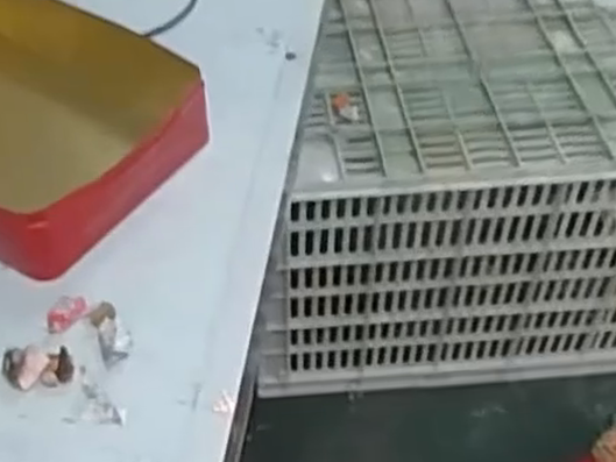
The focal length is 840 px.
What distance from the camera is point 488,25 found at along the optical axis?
4.104ft

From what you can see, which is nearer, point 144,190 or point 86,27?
point 144,190

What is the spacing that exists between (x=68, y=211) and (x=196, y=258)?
9.5 cm

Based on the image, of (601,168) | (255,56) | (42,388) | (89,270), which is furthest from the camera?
(601,168)

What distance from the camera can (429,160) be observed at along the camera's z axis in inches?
41.01

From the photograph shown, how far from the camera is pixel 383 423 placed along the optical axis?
120.4cm

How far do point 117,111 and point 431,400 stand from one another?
738 millimetres

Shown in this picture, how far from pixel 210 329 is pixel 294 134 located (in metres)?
0.22

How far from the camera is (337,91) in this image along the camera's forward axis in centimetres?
113.2

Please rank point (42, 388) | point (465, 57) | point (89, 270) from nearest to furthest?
1. point (42, 388)
2. point (89, 270)
3. point (465, 57)

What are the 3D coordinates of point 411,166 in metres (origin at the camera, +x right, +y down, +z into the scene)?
(0.124, -0.077, 1.035)

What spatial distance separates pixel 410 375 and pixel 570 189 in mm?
392

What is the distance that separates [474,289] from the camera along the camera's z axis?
1189mm

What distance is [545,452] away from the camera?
1182mm

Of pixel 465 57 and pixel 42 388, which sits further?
pixel 465 57

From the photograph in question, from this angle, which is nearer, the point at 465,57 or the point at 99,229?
the point at 99,229

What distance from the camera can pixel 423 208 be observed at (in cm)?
106.0

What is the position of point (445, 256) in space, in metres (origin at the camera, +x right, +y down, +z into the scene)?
(0.179, 0.035, 1.119)

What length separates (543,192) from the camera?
1058 millimetres

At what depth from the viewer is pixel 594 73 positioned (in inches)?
46.12

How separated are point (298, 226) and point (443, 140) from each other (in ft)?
0.69

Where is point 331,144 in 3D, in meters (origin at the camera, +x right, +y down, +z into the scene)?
(0.028, -0.107, 1.061)

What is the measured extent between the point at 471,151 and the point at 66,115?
1.730 ft
